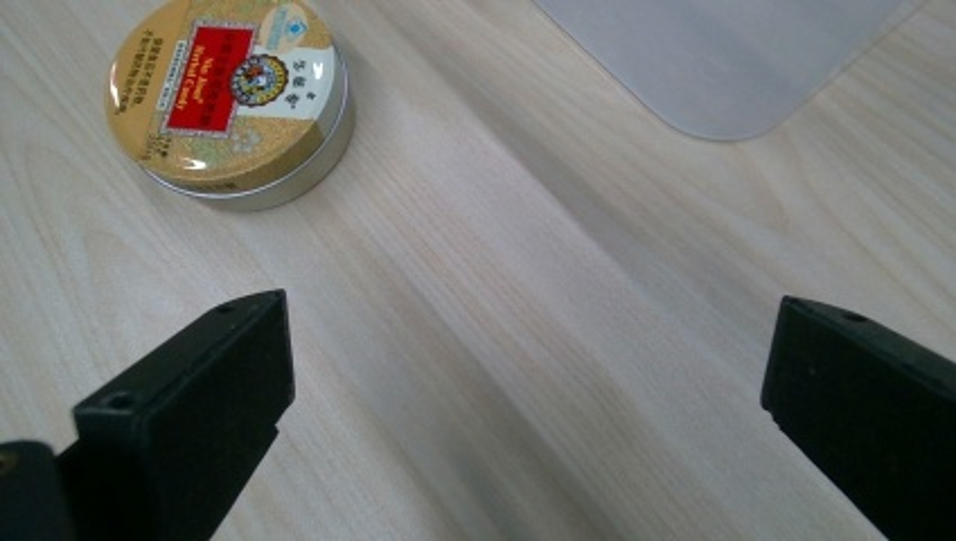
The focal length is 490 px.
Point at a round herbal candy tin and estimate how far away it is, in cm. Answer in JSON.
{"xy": [231, 113], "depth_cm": 14.2}
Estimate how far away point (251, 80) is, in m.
0.146
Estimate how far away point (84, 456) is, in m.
0.053
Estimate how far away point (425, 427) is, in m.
0.139
